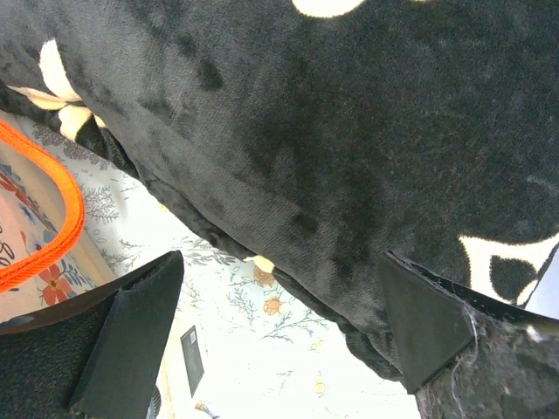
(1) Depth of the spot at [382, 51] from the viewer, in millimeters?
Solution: 193 millimeters.
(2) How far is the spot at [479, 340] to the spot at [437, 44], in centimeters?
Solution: 17.8 centimeters.
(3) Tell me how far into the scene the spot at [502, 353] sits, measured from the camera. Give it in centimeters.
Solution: 6.4 centimeters.
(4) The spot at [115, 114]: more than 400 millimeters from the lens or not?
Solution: No.
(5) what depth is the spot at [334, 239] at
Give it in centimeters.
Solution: 24.3 centimeters.
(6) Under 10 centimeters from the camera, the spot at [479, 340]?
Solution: Yes.
